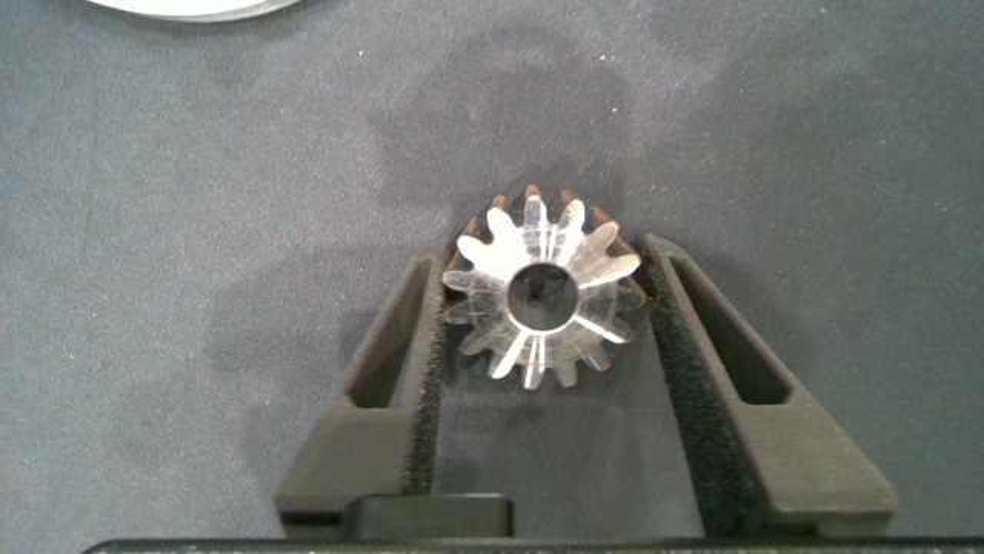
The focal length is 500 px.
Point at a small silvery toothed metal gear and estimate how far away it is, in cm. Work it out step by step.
Location: (545, 283)
Edges: (443, 279), (625, 296)
Apparent size = sqrt((625 - 443)^2 + (296 - 279)^2) = 183 px
True size: about 3.9 cm
Depth = focal length * true size / apparent size = 500 * 3.9 / 183 = 10.7 cm
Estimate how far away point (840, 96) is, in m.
0.112
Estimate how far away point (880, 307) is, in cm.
12.4
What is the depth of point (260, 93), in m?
0.119
